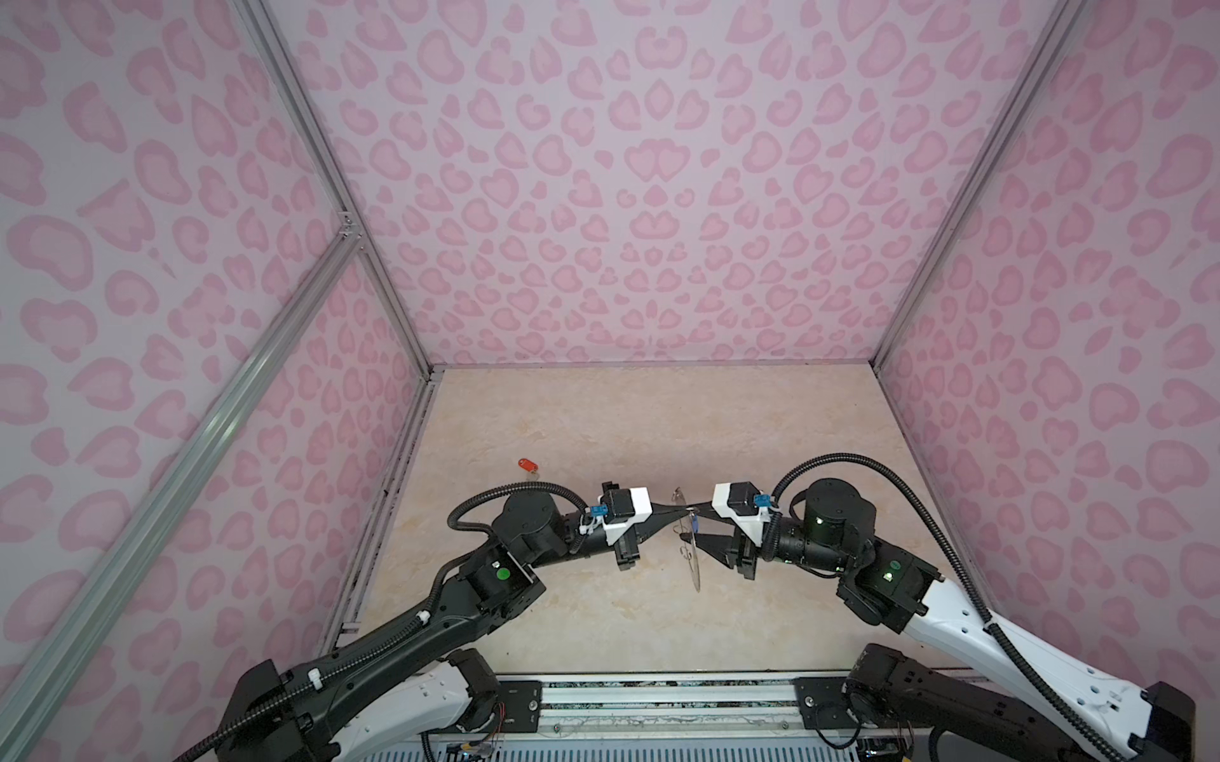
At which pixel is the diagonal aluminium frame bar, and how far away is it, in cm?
(345, 242), 90.0 cm
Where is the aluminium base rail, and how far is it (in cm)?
(743, 707), 76.1 cm
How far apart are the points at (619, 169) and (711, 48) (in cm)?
23.9
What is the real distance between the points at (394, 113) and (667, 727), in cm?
110.4
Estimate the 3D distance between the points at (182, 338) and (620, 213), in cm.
72.2
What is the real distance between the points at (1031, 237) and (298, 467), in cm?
131.3
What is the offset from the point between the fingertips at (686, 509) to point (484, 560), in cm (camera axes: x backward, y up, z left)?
4.3, -5.0, 24.4
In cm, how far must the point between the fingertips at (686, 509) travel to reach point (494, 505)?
25.4
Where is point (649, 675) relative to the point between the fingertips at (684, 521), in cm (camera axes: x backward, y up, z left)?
-12.3, -28.2, 4.1
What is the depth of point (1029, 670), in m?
0.432
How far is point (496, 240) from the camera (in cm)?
99.8
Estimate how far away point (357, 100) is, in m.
0.794
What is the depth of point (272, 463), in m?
0.759
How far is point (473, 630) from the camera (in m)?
0.517
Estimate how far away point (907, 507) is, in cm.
52.1
